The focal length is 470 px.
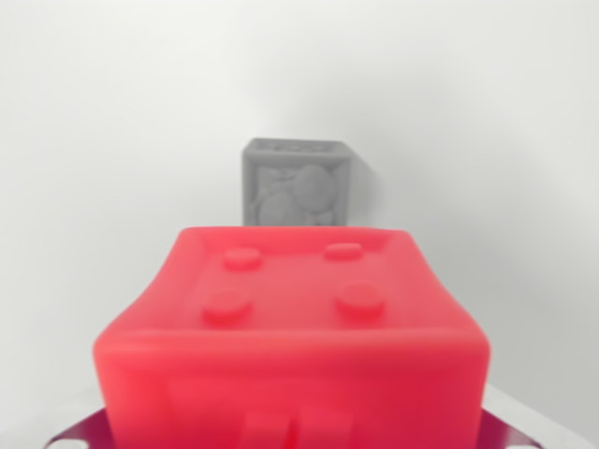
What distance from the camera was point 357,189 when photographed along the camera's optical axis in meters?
0.290

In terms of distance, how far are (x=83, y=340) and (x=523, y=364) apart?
29.6cm

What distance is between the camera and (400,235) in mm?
105

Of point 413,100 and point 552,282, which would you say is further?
point 552,282

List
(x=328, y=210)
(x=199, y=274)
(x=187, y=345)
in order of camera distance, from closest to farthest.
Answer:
(x=187, y=345)
(x=199, y=274)
(x=328, y=210)

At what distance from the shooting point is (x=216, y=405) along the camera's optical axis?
0.225 ft

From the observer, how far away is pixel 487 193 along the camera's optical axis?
0.954 ft

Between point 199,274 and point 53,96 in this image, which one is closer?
point 199,274

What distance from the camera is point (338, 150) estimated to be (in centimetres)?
26.6

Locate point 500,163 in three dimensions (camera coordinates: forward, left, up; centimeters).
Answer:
(28.6, -11.6, 3.8)

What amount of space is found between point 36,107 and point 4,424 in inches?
8.78

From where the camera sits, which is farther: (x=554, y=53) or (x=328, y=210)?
(x=554, y=53)

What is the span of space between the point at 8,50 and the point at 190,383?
0.276 meters

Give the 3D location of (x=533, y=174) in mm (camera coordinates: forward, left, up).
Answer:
(288, -137, 31)

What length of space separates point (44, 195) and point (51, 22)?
9.8 cm

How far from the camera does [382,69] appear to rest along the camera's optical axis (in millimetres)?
270

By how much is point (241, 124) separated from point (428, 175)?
0.116m

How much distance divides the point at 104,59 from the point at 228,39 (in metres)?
0.071

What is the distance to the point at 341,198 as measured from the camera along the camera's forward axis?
238mm

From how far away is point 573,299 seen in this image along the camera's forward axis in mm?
312

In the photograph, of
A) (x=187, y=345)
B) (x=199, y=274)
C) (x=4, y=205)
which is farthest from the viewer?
(x=4, y=205)

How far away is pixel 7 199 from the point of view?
28.9cm

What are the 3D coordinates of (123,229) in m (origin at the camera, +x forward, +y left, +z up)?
(0.295, 0.114, -0.002)
